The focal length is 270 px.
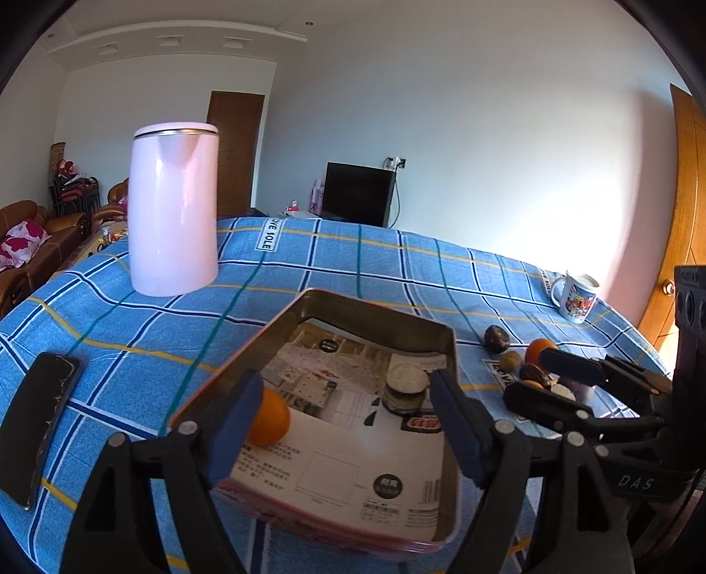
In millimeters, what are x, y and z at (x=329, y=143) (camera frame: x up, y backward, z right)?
(1534, -2290, -151)

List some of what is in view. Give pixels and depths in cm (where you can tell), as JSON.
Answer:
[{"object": "orange", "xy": [269, 417], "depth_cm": 14.6}, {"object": "tin tray", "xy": [450, 353]}]

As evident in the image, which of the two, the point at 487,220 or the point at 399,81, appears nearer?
the point at 487,220

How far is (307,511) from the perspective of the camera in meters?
0.118

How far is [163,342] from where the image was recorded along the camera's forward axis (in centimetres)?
21.4

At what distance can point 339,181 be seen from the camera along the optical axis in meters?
1.964

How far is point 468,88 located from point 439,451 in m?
1.799

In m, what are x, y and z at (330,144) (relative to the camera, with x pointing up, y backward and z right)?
(1.522, -2.280, -0.141)

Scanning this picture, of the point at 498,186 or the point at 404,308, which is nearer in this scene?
the point at 404,308

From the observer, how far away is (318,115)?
2.366m

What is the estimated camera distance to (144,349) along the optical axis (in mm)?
197

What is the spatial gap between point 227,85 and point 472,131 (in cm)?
382.2

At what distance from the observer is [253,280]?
363mm

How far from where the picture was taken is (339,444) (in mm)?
165

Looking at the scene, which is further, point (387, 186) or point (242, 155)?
point (242, 155)

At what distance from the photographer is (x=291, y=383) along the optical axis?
0.210 metres

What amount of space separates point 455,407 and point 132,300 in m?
0.360

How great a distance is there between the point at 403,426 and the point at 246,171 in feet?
15.070
